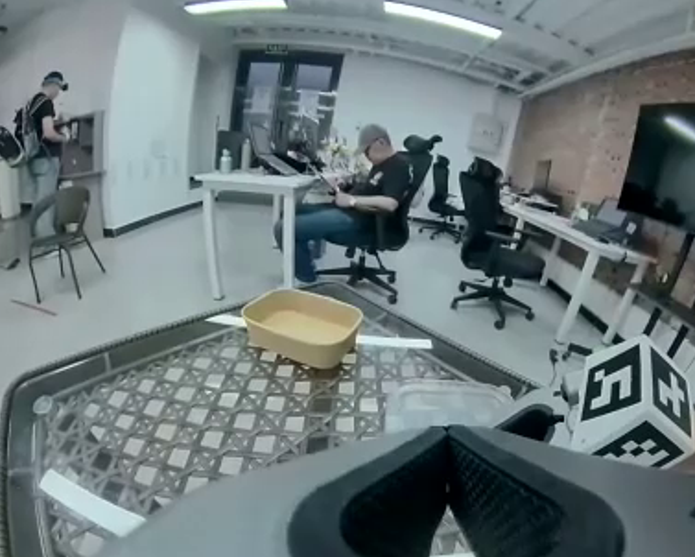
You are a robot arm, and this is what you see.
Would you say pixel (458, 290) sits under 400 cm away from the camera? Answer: yes
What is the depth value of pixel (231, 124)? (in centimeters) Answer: 458.9 cm
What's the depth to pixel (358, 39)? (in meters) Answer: 3.608 m
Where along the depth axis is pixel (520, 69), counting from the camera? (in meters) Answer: 2.861 m
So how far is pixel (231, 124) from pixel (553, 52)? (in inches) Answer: 192.3 in
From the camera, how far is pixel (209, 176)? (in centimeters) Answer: 161.3 cm
